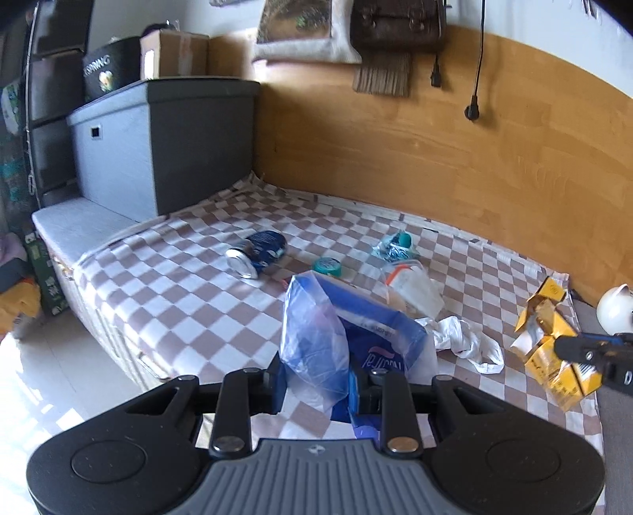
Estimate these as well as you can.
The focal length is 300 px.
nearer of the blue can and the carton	carton
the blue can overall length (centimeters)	10.8
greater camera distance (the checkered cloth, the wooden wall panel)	wooden wall panel
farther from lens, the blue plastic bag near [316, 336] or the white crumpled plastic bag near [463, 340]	white crumpled plastic bag
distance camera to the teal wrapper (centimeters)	52.2
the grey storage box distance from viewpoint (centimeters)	57.0
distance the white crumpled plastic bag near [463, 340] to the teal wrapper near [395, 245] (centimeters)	23.3
